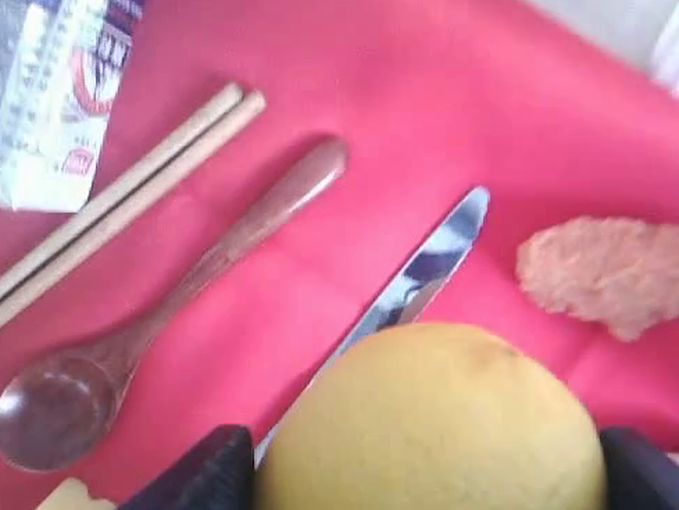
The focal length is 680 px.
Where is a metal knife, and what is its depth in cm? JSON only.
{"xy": [438, 257], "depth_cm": 26.4}
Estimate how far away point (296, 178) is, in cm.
26.2
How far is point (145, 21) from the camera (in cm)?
26.6
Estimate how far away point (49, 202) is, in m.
0.25
